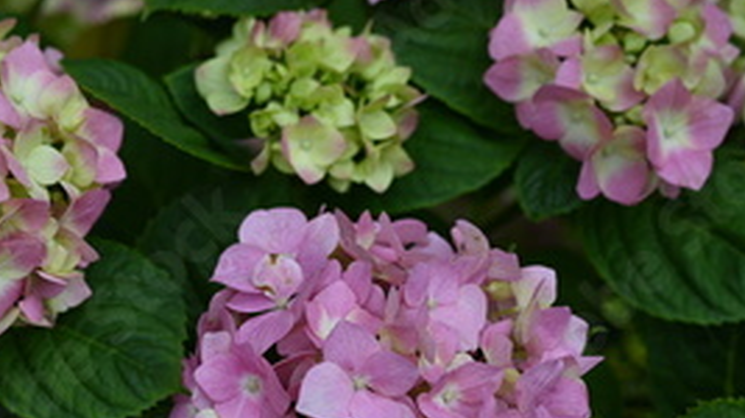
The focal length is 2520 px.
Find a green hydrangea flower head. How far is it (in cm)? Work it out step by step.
Location: (316, 98)
Edges: (219, 45), (414, 165)
Size in pixels = √((414 - 219)² + (165 - 45)²) = 229 px
True size ≈ 8.5 cm
Distance = focal length · true size / size in pixels = 2520 · 8.5 / 229 = 93.5 cm
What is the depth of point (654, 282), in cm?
95.2
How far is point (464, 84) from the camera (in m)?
0.980
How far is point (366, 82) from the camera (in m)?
0.944
